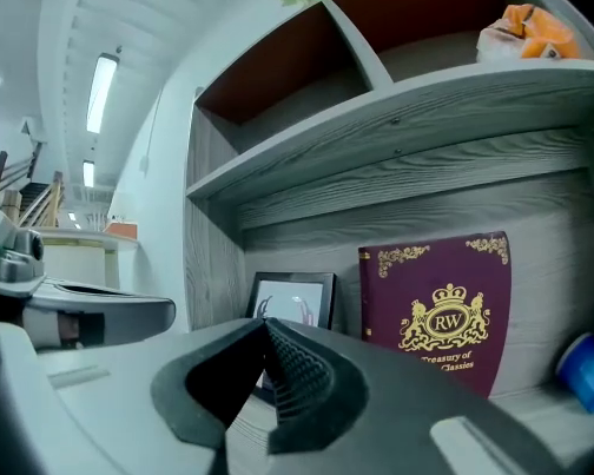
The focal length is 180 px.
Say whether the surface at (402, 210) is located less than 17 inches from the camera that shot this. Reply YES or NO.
YES
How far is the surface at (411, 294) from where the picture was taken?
6.0 inches
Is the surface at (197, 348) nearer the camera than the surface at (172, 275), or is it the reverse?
the surface at (197, 348)
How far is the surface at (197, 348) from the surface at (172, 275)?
27.4 inches
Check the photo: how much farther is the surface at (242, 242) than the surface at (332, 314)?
3.8 inches
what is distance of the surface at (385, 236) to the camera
9.1 inches
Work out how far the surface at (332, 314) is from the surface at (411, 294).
5.4 inches
